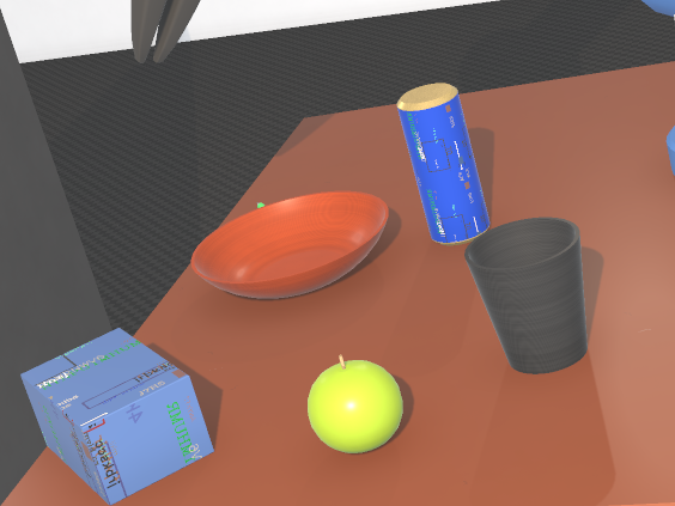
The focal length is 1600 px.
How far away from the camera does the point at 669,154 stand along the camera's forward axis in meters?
1.40

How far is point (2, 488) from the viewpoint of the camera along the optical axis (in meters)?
1.79

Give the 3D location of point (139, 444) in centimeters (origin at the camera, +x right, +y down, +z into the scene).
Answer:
(-14.1, 13.6, 113.6)

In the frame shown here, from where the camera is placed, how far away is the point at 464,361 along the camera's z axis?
1.20 metres

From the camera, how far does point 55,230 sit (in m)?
1.95

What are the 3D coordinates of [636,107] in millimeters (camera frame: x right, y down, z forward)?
(294, -144, 1585)

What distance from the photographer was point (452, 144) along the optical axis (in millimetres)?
1354

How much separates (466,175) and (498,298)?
0.26m

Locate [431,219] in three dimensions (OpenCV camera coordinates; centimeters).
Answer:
(8.1, -2.9, 139.0)

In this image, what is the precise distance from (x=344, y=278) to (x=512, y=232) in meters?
0.25

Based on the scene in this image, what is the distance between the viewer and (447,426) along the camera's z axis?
43.99 inches

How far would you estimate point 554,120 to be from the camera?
161.0cm

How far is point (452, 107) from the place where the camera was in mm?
1347

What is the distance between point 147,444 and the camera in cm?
113.9
